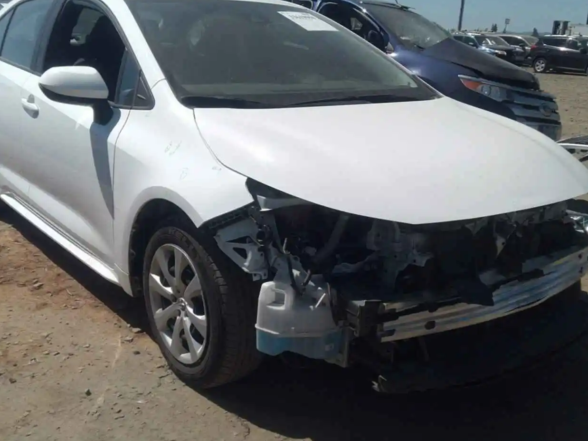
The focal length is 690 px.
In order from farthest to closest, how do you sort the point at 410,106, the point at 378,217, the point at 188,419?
the point at 410,106 > the point at 188,419 > the point at 378,217

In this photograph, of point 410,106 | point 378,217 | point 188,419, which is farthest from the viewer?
point 410,106

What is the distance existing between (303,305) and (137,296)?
4.06 ft

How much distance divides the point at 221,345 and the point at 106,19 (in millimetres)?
2082

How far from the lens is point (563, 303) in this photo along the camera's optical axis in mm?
3242

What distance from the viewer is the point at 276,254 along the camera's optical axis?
2.64m

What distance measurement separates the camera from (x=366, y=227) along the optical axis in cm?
273

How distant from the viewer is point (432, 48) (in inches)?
301

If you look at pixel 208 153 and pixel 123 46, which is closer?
pixel 208 153

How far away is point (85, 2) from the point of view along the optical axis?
13.1 feet

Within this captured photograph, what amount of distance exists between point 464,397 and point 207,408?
1190 millimetres

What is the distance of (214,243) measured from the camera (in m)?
2.81

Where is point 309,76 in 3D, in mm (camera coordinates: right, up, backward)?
(82, 749, -3638)

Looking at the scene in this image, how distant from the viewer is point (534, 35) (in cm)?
4692

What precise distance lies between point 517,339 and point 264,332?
43.4 inches

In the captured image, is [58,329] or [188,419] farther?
[58,329]

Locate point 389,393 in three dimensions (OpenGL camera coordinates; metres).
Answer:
(0.38, -0.68, -2.70)

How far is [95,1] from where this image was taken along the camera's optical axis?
389 cm

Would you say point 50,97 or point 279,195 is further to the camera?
point 50,97

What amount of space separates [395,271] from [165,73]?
1473mm

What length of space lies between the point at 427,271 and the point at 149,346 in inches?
63.6

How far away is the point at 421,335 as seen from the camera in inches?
103

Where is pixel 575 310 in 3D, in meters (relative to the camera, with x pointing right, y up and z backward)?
(1.30, -0.42, -3.20)
